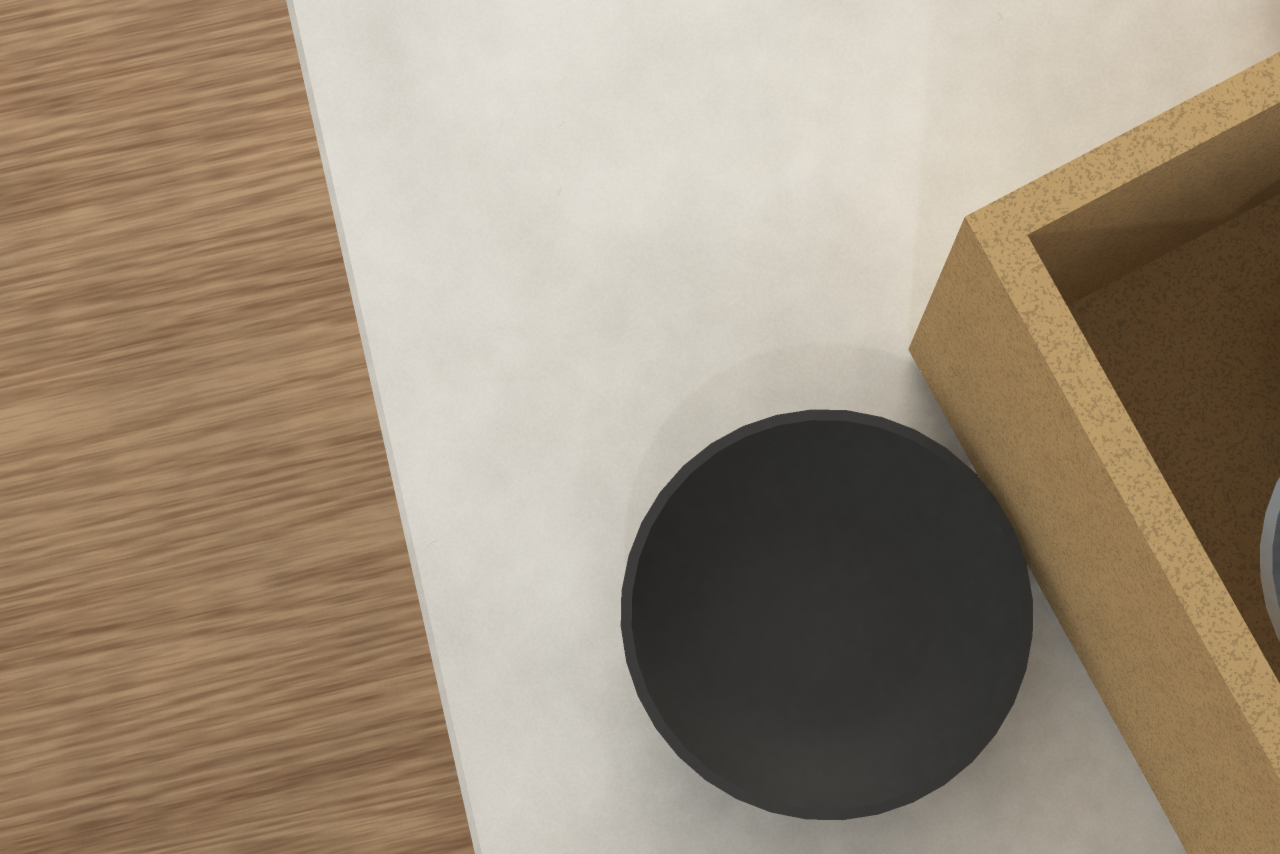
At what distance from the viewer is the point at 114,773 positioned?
5.154 ft

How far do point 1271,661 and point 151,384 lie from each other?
2.640 ft

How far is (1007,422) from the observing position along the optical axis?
2.768 ft

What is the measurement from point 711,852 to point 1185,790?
5.28 inches

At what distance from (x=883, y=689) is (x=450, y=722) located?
0.12 m

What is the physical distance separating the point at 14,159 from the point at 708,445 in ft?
2.62

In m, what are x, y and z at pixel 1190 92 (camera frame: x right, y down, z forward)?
(0.158, -0.096, 0.946)

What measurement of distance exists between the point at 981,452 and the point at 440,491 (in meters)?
0.15

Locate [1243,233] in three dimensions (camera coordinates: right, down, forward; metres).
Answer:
(0.171, -0.055, 0.935)

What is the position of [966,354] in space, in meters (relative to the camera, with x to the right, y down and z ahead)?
(0.084, -0.019, 0.851)

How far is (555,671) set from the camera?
0.92 m

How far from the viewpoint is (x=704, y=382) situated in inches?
36.74

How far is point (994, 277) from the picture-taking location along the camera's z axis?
0.77 m

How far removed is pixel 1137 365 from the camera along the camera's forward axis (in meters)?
0.93

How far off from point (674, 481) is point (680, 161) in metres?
0.10

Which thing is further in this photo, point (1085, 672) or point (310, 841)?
point (310, 841)

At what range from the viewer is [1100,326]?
3.053 ft

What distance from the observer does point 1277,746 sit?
74.5 centimetres

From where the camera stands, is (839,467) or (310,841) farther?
(310,841)

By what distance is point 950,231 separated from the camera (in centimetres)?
94.0
